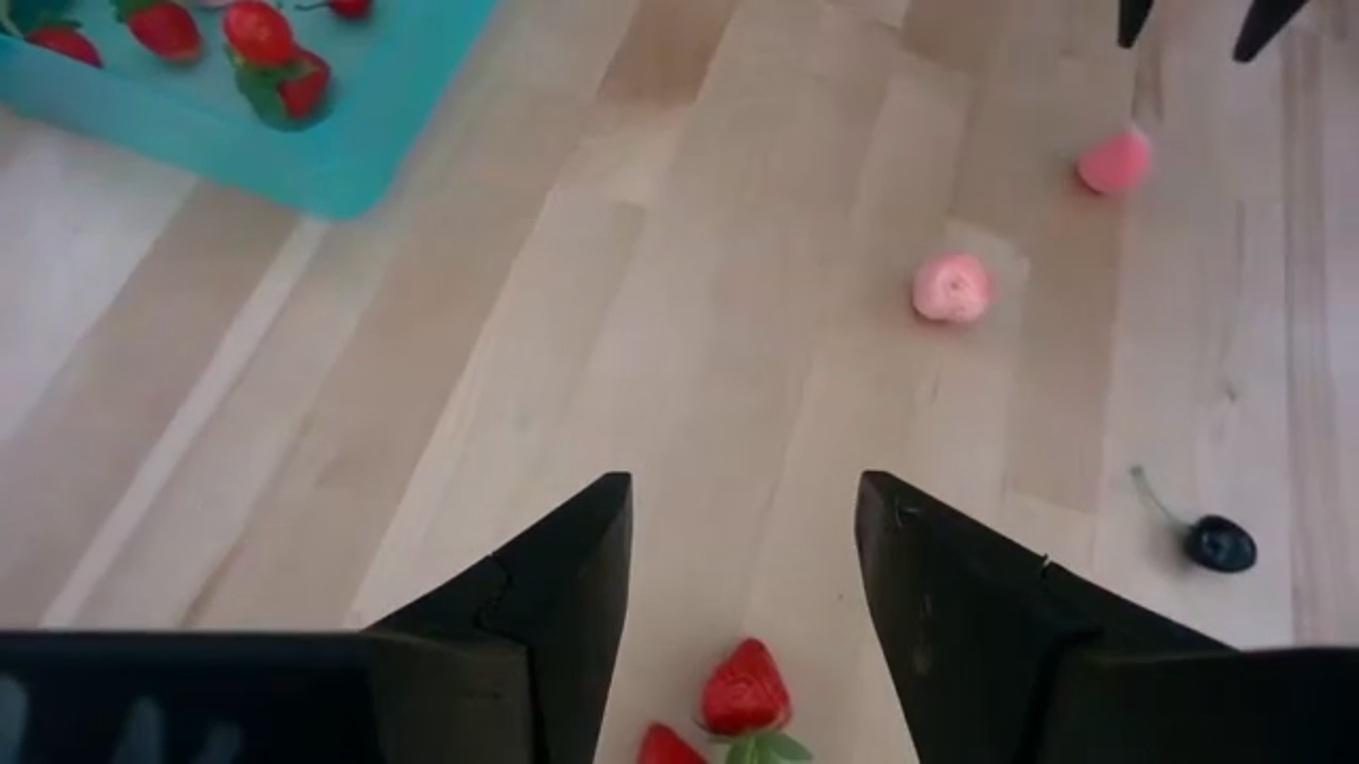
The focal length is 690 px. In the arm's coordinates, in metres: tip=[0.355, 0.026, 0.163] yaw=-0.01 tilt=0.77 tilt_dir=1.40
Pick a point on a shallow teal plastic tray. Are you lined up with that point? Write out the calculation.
Shallow teal plastic tray: pixel (162, 109)
Where the gripper would land if it went straight down: (651, 612)
Gap right in the picture ≈ -0.187 m
Gap up in the picture ≈ 0.167 m
Picture right, in the arm's axes = (cos(yaw), sin(yaw)) = (cos(-0.01), sin(-0.01)) = (1.000, -0.010)
Picture up, in the arm's axes = (-sin(yaw), cos(yaw)) = (0.010, 1.000)
Move = gap right × picture right + gap up × picture up = -0.187 × (1.000, -0.010) + 0.167 × (0.010, 1.000) = (-0.185, 0.169) m
Target = tip + move = (0.355, 0.026) + (-0.185, 0.169) = (0.170, 0.195) m
Length of the move = √((-0.185)² + 0.169²) = 0.251 m
Lined up (within 0.02 m)? 0.251 ≥ 0.02, so no
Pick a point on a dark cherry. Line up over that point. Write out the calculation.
Dark cherry: pixel (1219, 544)
Where the gripper would land if it went straight down: (651, 612)
Gap right in the picture ≈ 0.238 m
Gap up in the picture ≈ 0.027 m
Picture right, in the arm's axes = (cos(yaw), sin(yaw)) = (cos(-0.01), sin(-0.01)) = (1.000, -0.010)
Picture up, in the arm's axes = (-sin(yaw), cos(yaw)) = (0.010, 1.000)
Move = gap right × picture right + gap up × picture up = 0.238 × (1.000, -0.010) + 0.027 × (0.010, 1.000) = (0.238, 0.025) m
Target = tip + move = (0.355, 0.026) + (0.238, 0.025) = (0.593, 0.051) m
Length of the move = √(0.238² + 0.025²) = 0.239 m
Lined up before the move (within 0.02 m)? 0.239 ≥ 0.02, so no
